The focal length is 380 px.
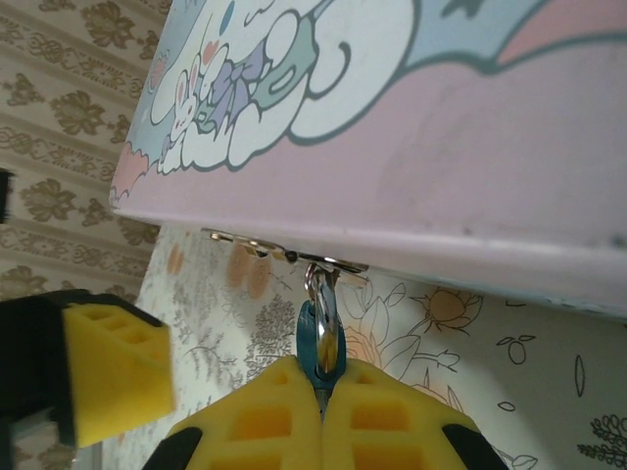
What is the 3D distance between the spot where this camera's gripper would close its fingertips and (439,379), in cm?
4.1

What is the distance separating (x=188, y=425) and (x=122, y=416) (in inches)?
3.91

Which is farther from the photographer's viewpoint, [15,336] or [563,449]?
[15,336]

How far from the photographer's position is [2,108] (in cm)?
53.8

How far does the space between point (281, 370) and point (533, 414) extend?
61 millimetres

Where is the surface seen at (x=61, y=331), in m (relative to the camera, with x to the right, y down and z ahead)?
(-0.104, 0.039, 0.154)

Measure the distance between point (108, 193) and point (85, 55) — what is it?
20.9 centimetres

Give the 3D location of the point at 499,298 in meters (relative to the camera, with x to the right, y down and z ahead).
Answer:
(0.050, 0.017, 0.105)

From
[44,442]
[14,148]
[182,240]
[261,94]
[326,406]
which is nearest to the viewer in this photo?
[326,406]

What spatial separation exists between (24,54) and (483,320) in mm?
692

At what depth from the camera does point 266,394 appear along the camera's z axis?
2.92 inches

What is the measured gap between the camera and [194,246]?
15.19 inches

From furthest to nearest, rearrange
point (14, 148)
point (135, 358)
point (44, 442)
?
point (44, 442), point (14, 148), point (135, 358)

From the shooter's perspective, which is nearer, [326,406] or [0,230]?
[326,406]

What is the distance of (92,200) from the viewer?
2.002 ft

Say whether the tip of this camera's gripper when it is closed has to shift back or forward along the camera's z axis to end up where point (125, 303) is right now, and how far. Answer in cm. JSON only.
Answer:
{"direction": "forward", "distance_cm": 7.9}

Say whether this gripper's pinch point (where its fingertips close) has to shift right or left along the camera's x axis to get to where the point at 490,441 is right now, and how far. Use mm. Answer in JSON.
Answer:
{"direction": "right", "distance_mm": 43}

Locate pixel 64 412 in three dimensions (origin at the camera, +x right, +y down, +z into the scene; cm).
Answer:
(-10.5, 7.4, 15.8)

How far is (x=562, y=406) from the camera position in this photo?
0.085 metres

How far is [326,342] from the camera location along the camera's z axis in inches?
3.46

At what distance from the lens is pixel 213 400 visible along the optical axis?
0.243 m

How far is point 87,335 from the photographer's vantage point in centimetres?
14.7

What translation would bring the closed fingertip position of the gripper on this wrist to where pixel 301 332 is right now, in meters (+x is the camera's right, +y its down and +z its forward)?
(-0.005, -0.012, 0.001)

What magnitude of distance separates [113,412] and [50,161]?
0.570 m

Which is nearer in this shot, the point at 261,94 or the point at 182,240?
the point at 261,94

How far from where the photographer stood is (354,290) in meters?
0.158

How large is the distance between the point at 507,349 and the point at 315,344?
0.167 feet
